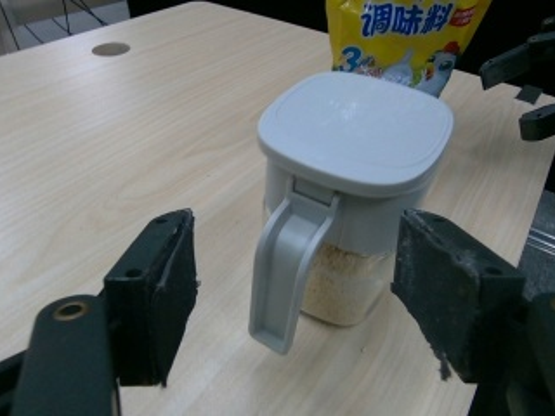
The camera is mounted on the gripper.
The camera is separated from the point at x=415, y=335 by 21 cm.
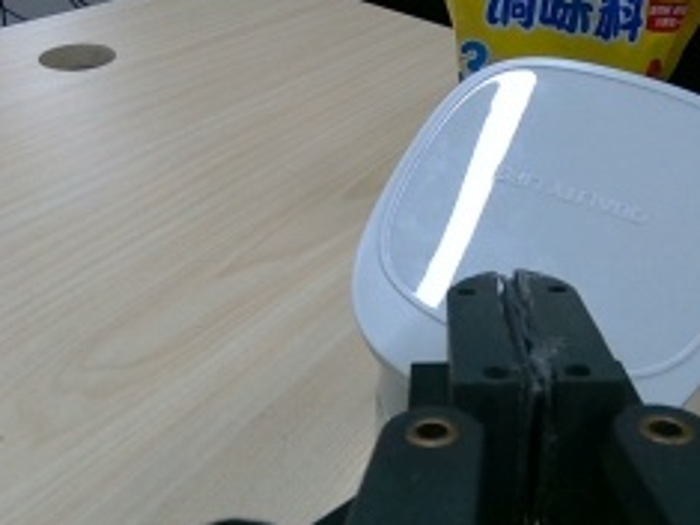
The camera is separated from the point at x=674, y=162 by 12 cm.
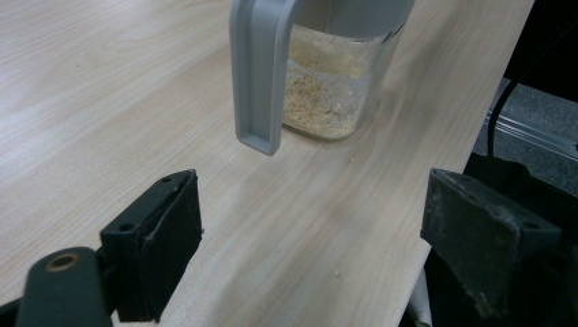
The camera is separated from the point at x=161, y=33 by 24 cm.
